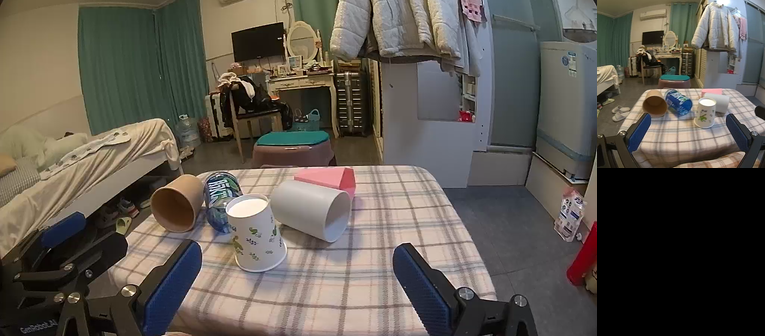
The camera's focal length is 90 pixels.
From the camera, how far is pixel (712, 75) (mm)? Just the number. 1355
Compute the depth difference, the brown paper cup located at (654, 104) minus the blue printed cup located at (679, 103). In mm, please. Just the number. 65
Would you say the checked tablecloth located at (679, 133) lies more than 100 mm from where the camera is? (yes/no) yes
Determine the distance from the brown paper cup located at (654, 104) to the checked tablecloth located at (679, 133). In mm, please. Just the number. 175
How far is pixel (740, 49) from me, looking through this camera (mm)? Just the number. 1137
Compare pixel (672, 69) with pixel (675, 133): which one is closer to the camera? pixel (675, 133)
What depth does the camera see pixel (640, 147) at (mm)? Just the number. 185
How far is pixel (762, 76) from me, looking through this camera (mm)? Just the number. 1246
